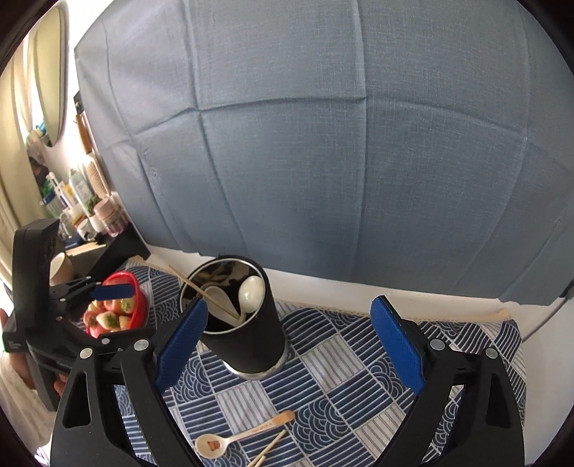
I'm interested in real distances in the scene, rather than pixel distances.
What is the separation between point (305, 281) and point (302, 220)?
14.1cm

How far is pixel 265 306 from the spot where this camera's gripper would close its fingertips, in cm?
8.6

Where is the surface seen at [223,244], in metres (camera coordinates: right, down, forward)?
(-0.123, 0.011, 0.424)

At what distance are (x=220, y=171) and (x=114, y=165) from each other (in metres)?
0.316

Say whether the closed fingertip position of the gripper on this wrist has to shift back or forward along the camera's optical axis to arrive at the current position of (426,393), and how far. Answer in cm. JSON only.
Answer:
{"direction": "back", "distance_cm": 8.4}

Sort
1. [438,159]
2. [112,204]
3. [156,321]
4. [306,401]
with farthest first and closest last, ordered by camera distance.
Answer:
[112,204] → [156,321] → [306,401] → [438,159]

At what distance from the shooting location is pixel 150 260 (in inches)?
22.86

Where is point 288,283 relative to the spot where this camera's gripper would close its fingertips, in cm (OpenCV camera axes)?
(0.3, 4.9, 28.5)

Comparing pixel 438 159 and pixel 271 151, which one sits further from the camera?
pixel 271 151

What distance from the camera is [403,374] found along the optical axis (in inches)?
2.70

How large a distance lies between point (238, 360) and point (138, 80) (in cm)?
43.4

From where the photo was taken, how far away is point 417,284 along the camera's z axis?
1.088 ft

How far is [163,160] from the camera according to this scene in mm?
320

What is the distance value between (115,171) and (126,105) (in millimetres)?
194

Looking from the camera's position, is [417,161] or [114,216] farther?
[114,216]

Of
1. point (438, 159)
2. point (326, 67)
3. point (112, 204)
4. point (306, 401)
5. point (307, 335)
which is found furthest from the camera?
point (112, 204)

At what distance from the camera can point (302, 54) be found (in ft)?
0.544

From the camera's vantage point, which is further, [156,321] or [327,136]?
[156,321]

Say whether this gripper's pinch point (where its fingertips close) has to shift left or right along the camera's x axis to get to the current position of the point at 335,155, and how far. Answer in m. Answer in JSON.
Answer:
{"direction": "right", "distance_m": 0.054}

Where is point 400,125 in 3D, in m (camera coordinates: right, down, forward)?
(0.118, -0.116, 0.184)

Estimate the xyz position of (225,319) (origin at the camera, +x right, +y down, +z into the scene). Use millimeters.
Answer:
(-76, 101, 258)

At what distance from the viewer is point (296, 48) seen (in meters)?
0.163

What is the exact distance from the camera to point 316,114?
20.8cm

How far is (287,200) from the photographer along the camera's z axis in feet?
0.986

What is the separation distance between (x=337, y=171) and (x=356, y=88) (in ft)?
0.334

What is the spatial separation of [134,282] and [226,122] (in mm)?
319

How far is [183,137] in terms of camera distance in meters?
0.275
